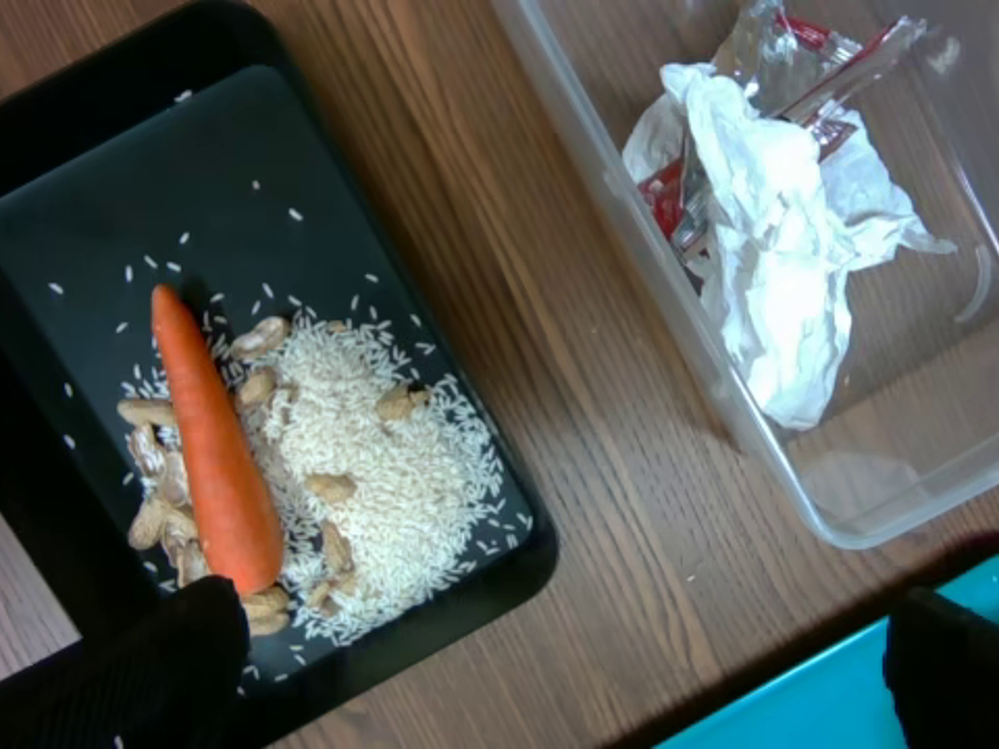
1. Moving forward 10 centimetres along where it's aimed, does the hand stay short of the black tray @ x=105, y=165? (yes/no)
Yes.
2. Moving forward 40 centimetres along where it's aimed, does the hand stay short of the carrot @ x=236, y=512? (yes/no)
No.
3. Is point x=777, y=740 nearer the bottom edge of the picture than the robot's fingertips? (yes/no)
Yes.
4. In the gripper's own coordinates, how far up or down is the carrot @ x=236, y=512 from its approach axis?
0.102 metres down.
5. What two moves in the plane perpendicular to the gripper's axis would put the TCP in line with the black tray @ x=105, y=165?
0.203 metres left, 0.027 metres up.
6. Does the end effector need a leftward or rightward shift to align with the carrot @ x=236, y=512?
Left.
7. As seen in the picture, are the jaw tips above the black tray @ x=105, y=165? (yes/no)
No.
